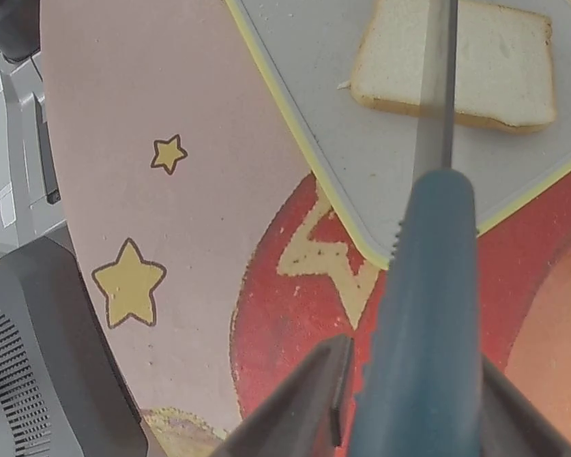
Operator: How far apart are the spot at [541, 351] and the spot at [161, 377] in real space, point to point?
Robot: About 18.1 cm apart.
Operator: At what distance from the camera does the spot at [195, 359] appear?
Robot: The camera is 17.1 cm from the spot at [195, 359].
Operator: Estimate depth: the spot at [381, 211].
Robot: 15.8 cm from the camera.
